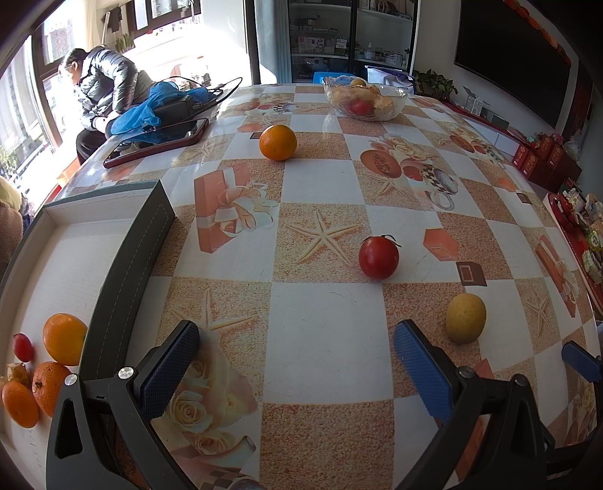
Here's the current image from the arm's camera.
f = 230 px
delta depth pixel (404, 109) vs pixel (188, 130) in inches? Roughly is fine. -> 3 inches
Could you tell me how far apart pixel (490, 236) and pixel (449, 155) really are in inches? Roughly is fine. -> 5 inches
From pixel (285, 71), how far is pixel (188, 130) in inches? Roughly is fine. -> 54 inches
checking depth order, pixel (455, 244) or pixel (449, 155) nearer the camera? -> pixel (455, 244)
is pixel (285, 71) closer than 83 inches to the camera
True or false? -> true
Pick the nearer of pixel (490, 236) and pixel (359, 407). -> pixel (359, 407)
